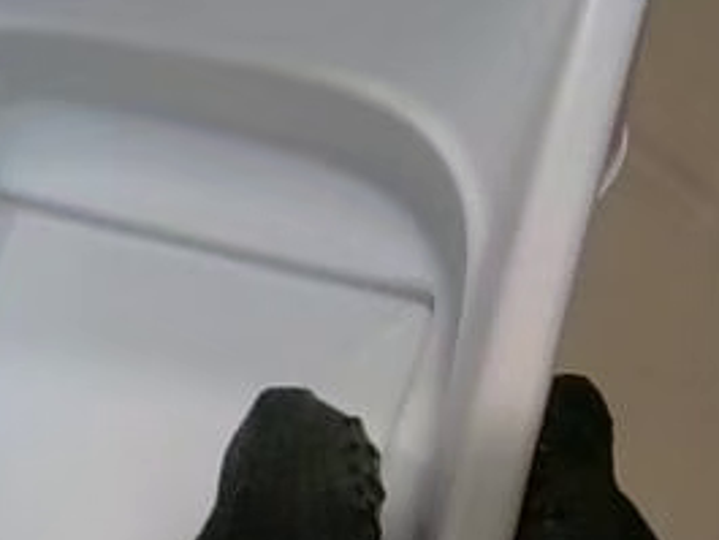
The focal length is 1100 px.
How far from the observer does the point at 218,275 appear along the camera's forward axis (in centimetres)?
12.8

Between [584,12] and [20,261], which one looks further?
[20,261]

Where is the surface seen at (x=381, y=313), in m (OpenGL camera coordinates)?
(0.002, -0.005, -0.123)

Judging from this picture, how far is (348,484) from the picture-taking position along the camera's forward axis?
0.246ft

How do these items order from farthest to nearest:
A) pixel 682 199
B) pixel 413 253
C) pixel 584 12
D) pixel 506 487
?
pixel 682 199
pixel 413 253
pixel 584 12
pixel 506 487

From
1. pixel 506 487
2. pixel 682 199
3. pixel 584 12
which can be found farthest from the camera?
pixel 682 199

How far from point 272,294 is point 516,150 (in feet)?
0.12

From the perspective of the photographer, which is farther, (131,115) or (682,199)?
(682,199)

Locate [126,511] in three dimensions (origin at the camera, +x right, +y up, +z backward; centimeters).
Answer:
(-2.6, -2.7, -12.1)

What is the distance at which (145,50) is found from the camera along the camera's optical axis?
0.402 ft

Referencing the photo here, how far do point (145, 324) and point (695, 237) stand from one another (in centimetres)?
69.6

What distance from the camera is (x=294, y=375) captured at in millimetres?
123

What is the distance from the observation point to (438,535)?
0.07 metres

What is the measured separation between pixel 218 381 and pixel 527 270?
2.04 inches

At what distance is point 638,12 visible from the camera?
0.308 feet

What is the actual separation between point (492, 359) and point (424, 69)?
0.131ft

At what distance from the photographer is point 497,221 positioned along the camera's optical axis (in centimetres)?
10.4

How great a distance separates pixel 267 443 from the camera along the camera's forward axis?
0.258 feet

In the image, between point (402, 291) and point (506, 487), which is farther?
point (402, 291)

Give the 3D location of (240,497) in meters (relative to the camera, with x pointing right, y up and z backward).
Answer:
(-0.008, -0.016, -0.074)

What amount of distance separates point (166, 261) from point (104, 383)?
16 millimetres

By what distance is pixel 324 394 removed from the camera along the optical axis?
0.399 ft
